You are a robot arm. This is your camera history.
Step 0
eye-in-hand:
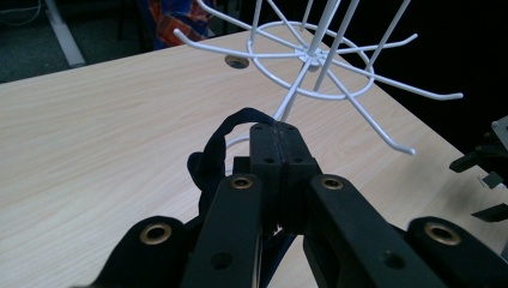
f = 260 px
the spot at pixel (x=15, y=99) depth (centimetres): 36
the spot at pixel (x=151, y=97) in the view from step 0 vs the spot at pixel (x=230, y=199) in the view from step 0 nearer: spot at pixel (x=230, y=199) in the view from step 0
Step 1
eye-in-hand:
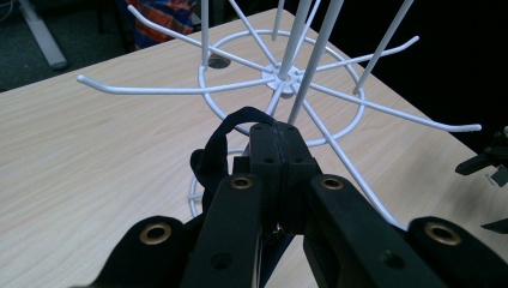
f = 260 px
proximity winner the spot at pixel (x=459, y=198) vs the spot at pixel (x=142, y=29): spot at pixel (x=459, y=198)
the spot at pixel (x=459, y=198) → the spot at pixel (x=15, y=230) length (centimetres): 57
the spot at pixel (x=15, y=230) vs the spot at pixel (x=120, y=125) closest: spot at pixel (x=15, y=230)
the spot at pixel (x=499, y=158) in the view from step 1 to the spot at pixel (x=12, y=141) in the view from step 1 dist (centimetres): 60
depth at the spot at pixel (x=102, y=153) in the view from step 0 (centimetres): 34
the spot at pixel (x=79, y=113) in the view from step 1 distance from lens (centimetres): 35
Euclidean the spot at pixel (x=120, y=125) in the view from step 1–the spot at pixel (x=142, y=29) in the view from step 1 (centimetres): 72
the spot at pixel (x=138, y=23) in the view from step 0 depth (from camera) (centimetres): 107
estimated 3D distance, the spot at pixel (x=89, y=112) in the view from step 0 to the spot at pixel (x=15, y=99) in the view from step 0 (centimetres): 10
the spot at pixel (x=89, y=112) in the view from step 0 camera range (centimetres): 37
